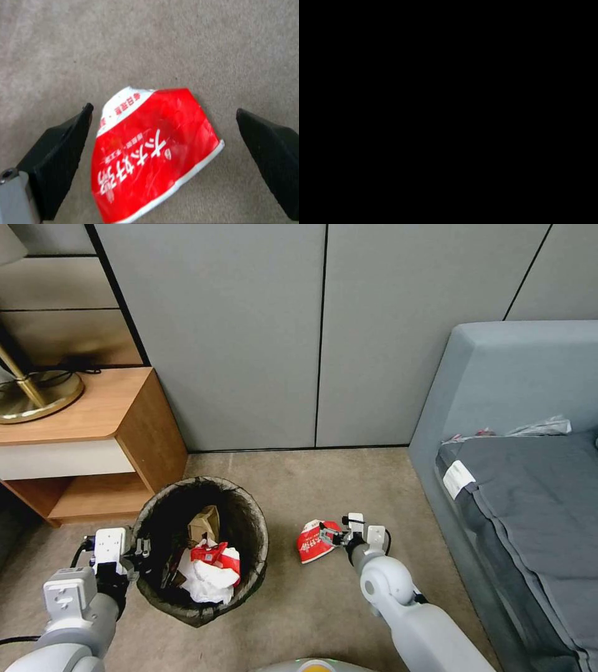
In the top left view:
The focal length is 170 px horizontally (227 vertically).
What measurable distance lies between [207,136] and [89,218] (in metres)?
0.16

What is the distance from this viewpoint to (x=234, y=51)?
21.5 centimetres

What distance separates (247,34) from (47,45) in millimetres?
343

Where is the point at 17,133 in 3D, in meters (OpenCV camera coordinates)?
(-0.220, 0.027, 0.281)

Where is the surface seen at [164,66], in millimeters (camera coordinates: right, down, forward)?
(21, -48, 239)

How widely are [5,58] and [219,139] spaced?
428mm

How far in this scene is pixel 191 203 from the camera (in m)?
0.18

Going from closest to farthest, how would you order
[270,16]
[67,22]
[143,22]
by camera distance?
[270,16] < [143,22] < [67,22]

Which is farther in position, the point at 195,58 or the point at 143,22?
the point at 143,22

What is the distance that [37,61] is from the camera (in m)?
0.32

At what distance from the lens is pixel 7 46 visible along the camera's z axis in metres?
0.37

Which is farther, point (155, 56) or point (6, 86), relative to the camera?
point (6, 86)

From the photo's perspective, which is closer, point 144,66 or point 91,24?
point 144,66

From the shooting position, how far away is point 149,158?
17.3 centimetres

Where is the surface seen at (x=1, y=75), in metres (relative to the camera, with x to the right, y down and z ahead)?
(-0.297, -0.056, 0.341)

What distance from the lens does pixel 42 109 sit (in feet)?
0.92

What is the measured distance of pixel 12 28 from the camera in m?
0.38

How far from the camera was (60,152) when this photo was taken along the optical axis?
0.267 ft

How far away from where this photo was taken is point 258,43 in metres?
0.21

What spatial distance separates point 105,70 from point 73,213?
0.16 meters

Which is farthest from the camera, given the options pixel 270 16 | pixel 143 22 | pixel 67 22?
pixel 67 22

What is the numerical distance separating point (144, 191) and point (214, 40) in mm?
172

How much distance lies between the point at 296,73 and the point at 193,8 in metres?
0.15
